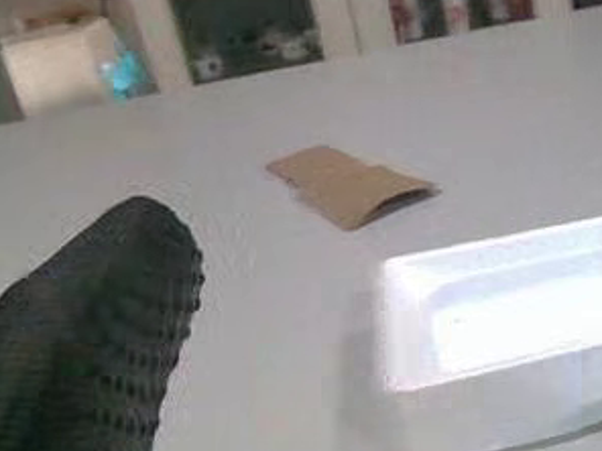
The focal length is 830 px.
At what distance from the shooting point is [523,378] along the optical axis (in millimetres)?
271

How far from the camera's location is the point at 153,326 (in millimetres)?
91

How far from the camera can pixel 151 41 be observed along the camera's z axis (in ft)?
4.409

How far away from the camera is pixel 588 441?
0.897 ft

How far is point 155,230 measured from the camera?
0.096 meters

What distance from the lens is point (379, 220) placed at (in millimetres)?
478

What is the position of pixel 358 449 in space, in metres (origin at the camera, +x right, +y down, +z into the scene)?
(0.021, 0.081, 0.304)

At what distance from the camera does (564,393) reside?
271 millimetres

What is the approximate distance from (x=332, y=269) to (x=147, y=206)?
341 millimetres

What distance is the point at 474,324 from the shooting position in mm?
341

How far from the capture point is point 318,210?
0.514 metres

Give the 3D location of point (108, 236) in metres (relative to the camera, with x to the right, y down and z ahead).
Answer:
(-0.020, 0.001, 0.090)

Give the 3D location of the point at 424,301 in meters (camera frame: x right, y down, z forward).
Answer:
(0.052, 0.033, 0.354)
